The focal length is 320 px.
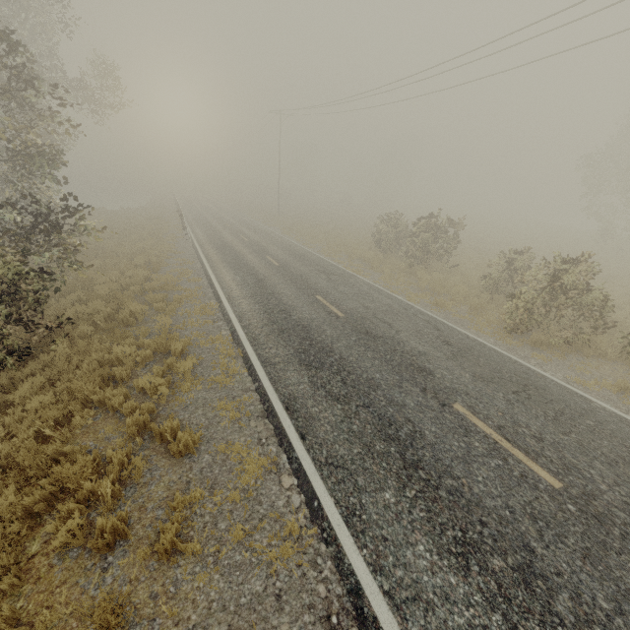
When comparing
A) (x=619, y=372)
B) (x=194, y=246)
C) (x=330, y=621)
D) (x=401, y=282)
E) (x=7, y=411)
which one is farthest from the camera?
(x=194, y=246)

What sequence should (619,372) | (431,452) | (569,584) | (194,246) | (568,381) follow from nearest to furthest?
1. (569,584)
2. (431,452)
3. (568,381)
4. (619,372)
5. (194,246)

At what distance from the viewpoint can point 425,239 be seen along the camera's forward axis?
57.9 ft

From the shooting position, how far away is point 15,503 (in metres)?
4.54

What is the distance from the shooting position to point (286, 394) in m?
7.20

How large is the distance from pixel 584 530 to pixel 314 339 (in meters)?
6.81

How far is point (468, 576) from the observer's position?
13.0 feet

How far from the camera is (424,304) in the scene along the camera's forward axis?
1373 cm

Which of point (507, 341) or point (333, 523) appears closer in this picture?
point (333, 523)

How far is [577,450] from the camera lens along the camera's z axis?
5969mm

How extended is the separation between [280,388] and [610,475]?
634 centimetres

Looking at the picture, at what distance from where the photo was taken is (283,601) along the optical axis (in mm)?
3807

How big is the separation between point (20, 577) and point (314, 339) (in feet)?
23.7

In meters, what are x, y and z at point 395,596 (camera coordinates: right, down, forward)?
(0.96, 3.37, 3.78)

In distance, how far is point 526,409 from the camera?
7035 mm

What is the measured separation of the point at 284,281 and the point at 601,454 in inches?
471

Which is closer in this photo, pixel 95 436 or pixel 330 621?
pixel 330 621

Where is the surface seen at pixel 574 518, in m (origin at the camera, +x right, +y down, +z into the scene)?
(3.86, 3.03, 4.69)

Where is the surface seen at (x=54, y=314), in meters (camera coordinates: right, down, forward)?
(-8.41, -0.02, 10.17)

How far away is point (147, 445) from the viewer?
587cm

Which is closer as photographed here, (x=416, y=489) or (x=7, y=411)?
(x=416, y=489)

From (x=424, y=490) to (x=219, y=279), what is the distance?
41.2ft
